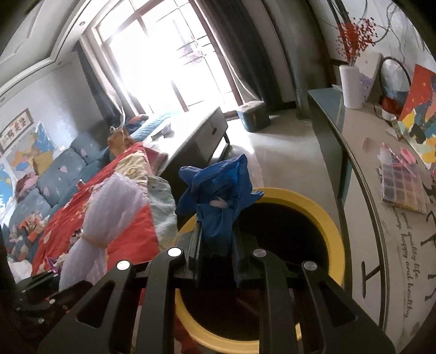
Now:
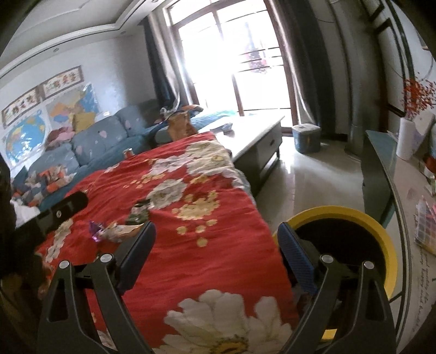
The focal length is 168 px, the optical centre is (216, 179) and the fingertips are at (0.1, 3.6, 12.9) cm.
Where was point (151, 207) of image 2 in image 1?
[82, 234]
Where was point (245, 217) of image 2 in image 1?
[134, 228]
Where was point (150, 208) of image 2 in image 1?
[81, 235]
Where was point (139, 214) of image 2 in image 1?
[75, 242]
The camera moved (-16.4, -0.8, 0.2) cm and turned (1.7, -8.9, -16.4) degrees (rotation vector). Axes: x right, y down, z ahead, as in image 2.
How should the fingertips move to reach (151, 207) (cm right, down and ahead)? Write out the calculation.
In image 1: (82, 234)
Lens distortion: too large to triangulate
Estimated depth ~ 33.9 cm
Right of the camera ~ -13.9 cm
Down from the camera ~ 6.1 cm
Offset = (right, down, depth) - fingertips = (-13.9, 6.1, 33.9) - (0.1, 3.6, 12.9) = (-14.0, 2.5, 21.0) cm
Is that point where the fingertips would close? no
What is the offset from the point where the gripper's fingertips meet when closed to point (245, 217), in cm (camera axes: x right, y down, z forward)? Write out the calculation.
In image 1: (134, 228)
Lens distortion: too large to triangulate
Estimated depth ~ 26.7 cm
Right of the camera ~ 4.7 cm
Down from the camera ~ 6.2 cm
Offset = (right, down, depth) - fingertips = (4.7, 6.2, 26.7) - (0.1, 3.6, 12.9) = (4.6, 2.6, 13.8) cm
Is that point where the fingertips would close? no
